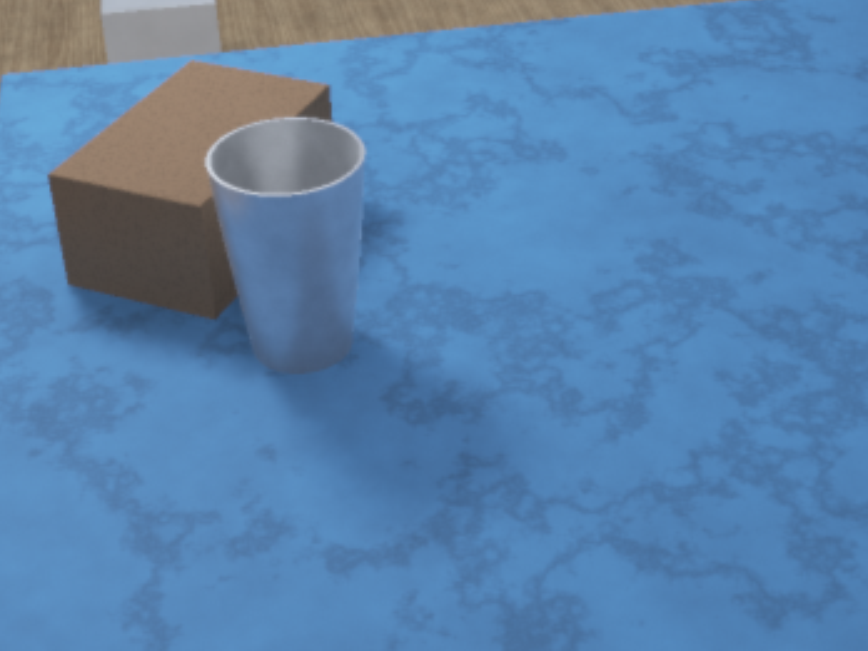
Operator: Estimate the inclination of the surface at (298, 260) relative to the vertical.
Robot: 6 degrees
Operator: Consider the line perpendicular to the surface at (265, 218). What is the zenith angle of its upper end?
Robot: 85 degrees
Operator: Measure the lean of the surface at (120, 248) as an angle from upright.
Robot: 0 degrees
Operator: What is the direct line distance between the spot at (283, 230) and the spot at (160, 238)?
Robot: 0.13 m
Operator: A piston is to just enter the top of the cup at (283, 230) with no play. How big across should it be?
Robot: 0.08 m
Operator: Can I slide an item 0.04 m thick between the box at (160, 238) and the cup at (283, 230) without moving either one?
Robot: nope
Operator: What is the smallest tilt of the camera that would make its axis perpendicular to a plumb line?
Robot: 36 degrees
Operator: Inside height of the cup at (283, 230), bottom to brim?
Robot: 0.13 m
